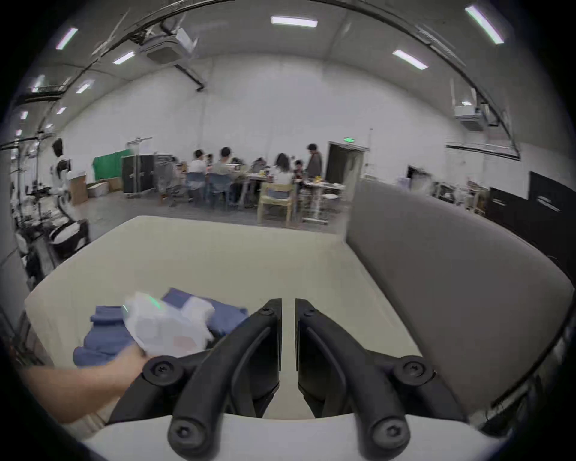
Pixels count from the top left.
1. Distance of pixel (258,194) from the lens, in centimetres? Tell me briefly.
Pixel (258,194) sits about 466 cm away.
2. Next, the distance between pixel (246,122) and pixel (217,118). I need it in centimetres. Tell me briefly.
I'd say 109 cm.
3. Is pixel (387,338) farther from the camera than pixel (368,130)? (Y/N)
N
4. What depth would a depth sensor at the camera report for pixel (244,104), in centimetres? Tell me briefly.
Approximately 478 cm.
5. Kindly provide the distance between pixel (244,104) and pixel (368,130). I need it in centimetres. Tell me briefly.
Just about 463 cm.
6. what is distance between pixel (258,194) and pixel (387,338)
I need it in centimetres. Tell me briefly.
It comes to 456 cm.
